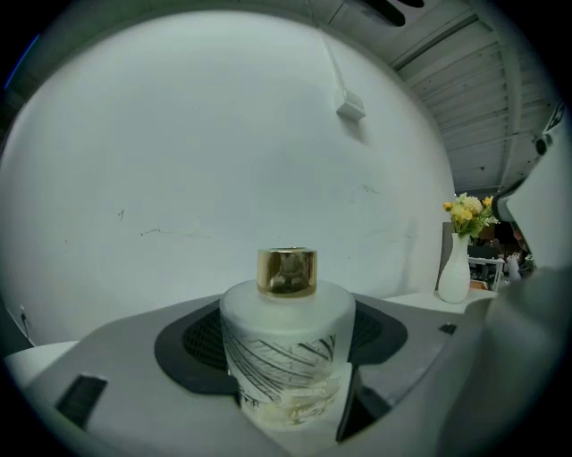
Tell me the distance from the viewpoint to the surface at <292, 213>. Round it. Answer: Somewhere near 26 cm.
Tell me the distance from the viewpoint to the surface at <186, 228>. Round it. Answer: Somewhere near 20 cm.
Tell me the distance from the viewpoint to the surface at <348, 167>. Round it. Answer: Somewhere near 30 cm.
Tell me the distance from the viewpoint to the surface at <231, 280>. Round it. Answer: Somewhere near 23 cm.
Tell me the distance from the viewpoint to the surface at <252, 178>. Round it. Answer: Somewhere near 23 cm.
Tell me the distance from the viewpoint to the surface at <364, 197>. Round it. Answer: Somewhere near 32 cm.
